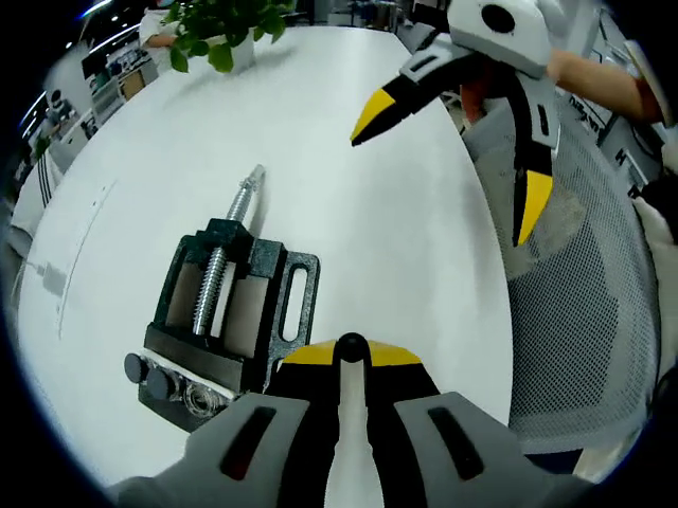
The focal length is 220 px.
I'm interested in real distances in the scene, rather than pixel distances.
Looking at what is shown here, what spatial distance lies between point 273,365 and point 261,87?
0.47 metres

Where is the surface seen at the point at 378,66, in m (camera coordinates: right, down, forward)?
(0.082, -0.481, 0.453)

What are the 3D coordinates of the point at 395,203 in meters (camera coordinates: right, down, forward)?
(0.047, -0.042, 0.215)

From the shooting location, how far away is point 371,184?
22.4 cm

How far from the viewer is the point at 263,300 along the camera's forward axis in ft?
0.44

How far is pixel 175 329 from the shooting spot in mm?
103

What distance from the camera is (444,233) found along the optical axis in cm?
20.4

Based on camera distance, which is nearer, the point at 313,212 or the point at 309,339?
the point at 309,339

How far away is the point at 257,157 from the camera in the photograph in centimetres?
23.3

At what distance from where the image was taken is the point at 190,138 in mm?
254

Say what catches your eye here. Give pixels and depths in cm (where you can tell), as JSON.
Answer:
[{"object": "grey mesh chair", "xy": [593, 308]}, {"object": "vise", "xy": [234, 308], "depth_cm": 12.8}]

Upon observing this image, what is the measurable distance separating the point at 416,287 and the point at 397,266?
2.4 cm

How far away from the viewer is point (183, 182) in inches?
8.23

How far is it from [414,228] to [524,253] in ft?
0.46

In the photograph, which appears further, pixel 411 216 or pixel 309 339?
pixel 411 216

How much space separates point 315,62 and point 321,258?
554mm

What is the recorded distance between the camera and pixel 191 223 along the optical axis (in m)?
0.18

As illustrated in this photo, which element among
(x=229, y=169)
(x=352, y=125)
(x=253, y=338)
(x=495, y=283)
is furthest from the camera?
(x=352, y=125)
